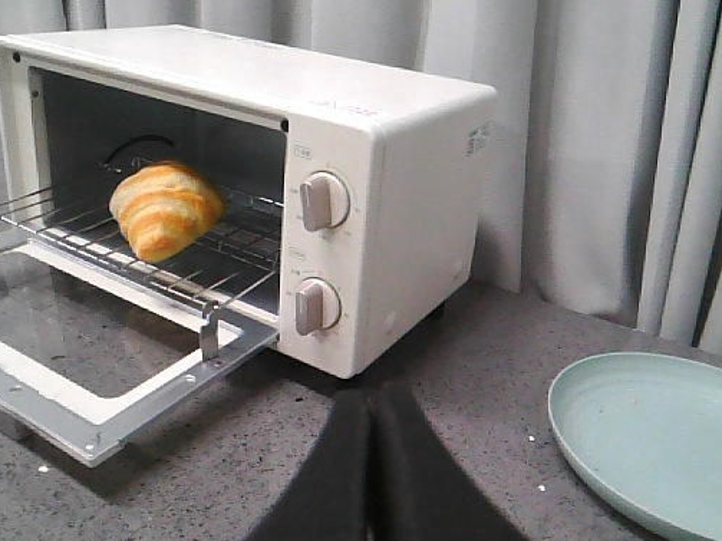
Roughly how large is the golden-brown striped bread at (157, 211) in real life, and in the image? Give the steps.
True size ~ 7.6 cm
Opposite edges: (122, 233), (208, 181)
Apparent size = sqrt((208 - 122)**2 + (233 - 181)**2) = 100 px
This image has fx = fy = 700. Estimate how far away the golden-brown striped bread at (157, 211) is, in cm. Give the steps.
Distance = focal length * true size / apparent size = 700 * 7.6 / 100 = 53.2 cm
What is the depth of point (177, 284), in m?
0.553
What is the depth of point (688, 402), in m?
0.545
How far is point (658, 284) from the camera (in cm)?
64.8
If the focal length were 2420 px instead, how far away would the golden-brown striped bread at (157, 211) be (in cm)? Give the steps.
Distance = focal length * true size / apparent size = 2420 * 7.6 / 100 = 183.9 cm
